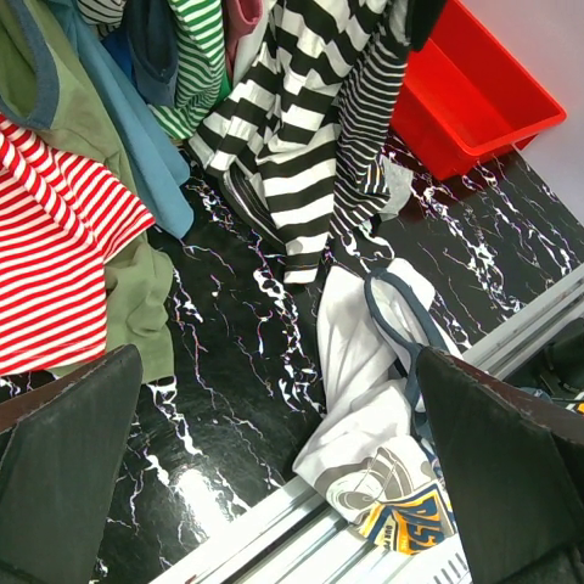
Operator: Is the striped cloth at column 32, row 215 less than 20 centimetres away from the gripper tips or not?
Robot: No.
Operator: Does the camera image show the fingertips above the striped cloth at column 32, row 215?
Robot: No.
